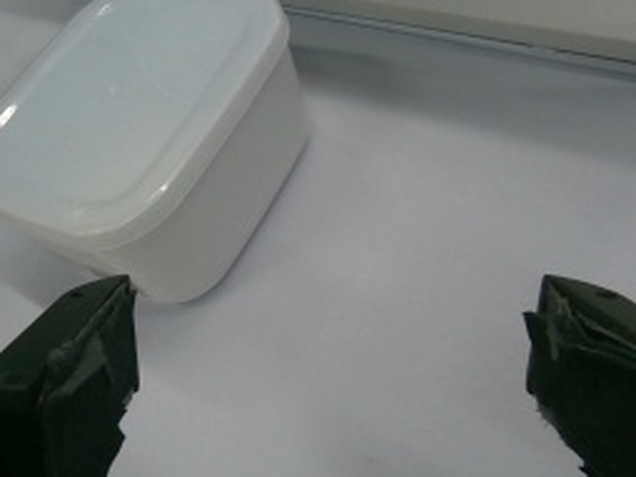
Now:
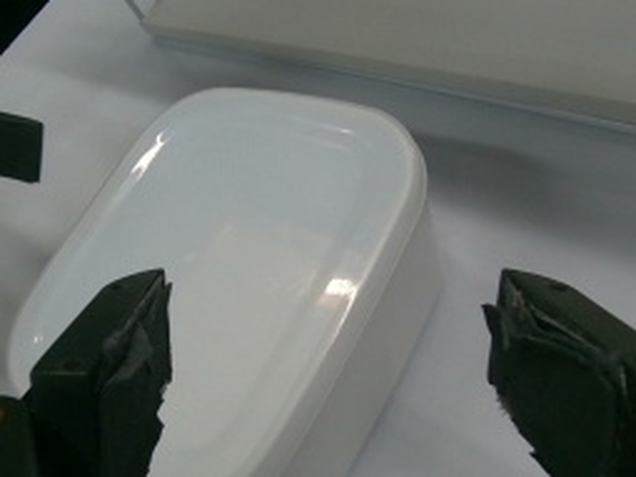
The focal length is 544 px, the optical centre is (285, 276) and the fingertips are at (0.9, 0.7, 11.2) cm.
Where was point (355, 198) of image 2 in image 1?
[235, 42]
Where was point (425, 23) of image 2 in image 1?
out of view
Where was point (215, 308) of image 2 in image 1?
[128, 120]
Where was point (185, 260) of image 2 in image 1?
[108, 93]
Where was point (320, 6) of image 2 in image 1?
out of view
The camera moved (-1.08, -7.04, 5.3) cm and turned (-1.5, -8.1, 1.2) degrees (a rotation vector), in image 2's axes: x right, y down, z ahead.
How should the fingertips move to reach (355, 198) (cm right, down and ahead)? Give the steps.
In image 1: (235, 42)
Lens distortion: small
With the camera's turn undone = (235, 42) rotated by (1.5, 8.1, -1.2) degrees = (307, 26)
Parallax in y = 26 − 198 = -172 px
Pixels from centre = 26 − 276 = -250 px
Depth = (focal length × move down − pixels from centre × move ahead) / parallax = (544 × (-7.04) − (-250) × 5.3) / (-172) = (-3829.76 − (-1325)) / (-172) = -2504.76 / (-172) = 14.6 cm
Right of the camera = (x − centre x) × depth / focal length = (355 − 285) × 14.6 / 544 = 1.9 cm
Down from the camera = (y − centre y) × depth / focal length = (198 − 276) × 14.6 / 544 = -2.1 cm
From the fingertips = (right, down, depth) − fingertips = (1.9, -2.1, 14.6) − (0.9, 0.7, 11.2) = (1.0, -2.8, 3.4) cm
Would the fingertips close on that exact spot? no
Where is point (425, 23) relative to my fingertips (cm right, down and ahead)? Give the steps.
In image 1: out of view, so can't triangulate
Depth by eye ≈ 23.5 cm
Right of the camera = (x − centre x) × depth / focal length = (425 − 285) × 23.5 / 544 = 6.0 cm
Down from the camera = (y − centre y) × depth / focal length = (23 − 276) × 23.5 / 544 = -10.9 cm
From the fingertips = (right, down, depth) − fingertips = (6.0, -10.9, 23.5) − (0.9, 0.7, 11.2) = (5.1, -11.6, 12.3) cm
Would the fingertips close on that exact spot? no
